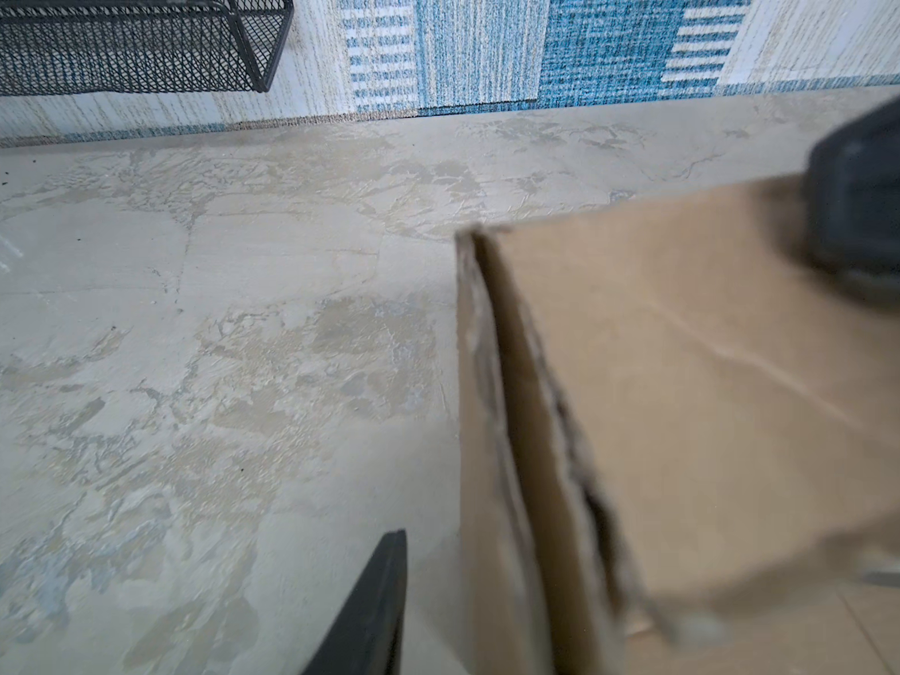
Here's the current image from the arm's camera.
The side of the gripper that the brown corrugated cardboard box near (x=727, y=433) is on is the right.
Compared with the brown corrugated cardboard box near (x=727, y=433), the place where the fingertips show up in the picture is lower.
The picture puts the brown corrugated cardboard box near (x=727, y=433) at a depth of 1.9 in.
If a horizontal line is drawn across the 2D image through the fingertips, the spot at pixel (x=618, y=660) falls below it.
